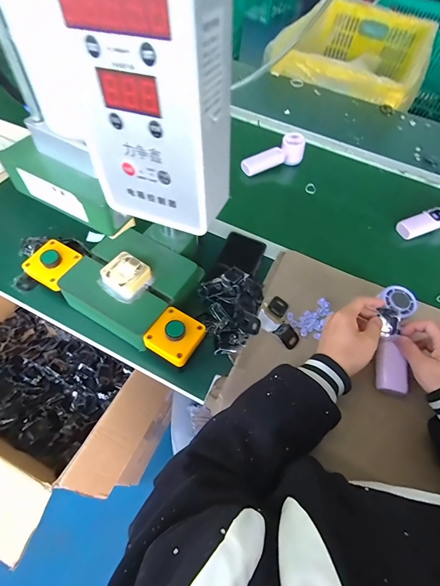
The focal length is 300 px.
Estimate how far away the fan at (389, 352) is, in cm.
46.4
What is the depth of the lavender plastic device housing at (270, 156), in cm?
74.0
